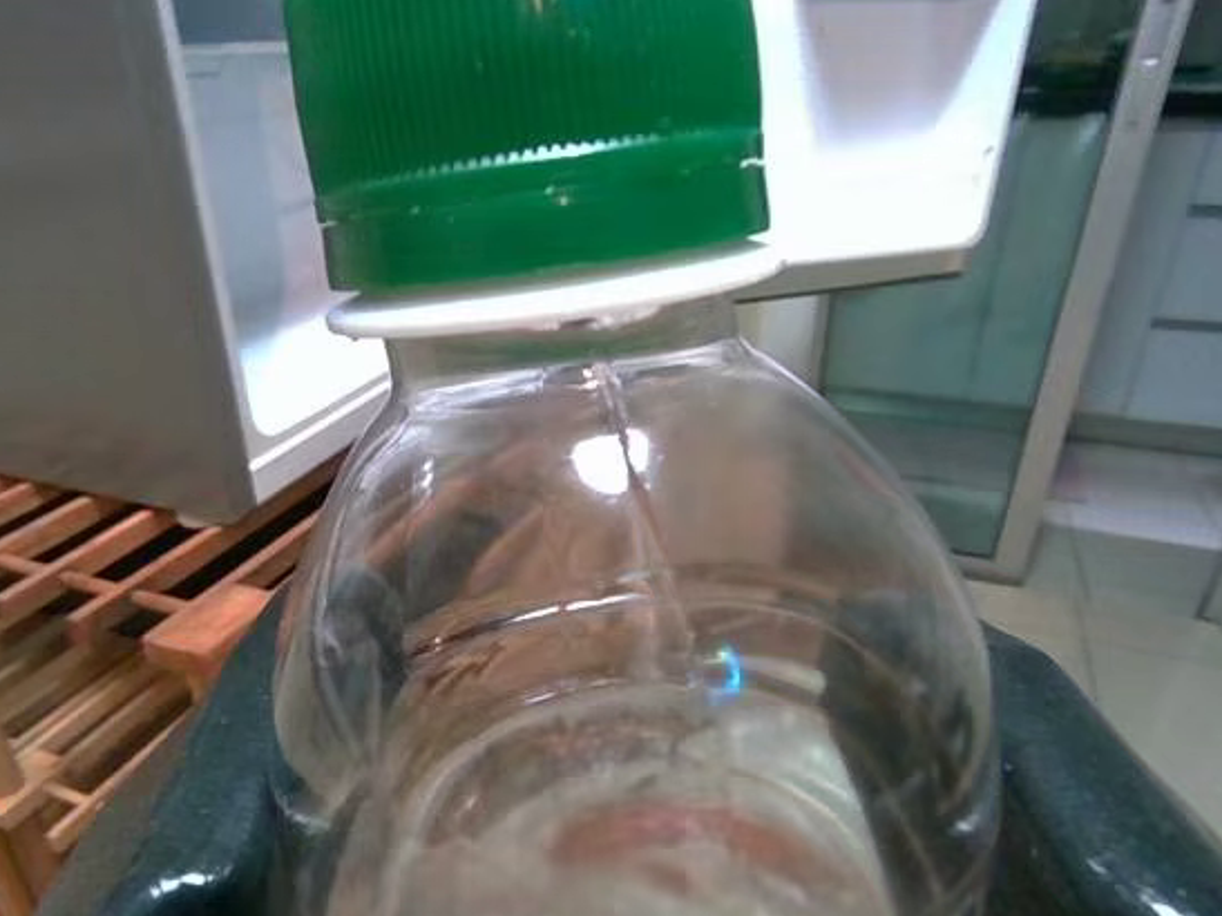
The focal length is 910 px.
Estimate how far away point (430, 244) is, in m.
0.060
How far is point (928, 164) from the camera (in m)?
0.795
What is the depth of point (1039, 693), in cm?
6.8
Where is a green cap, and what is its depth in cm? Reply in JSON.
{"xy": [501, 135], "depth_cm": 5.6}
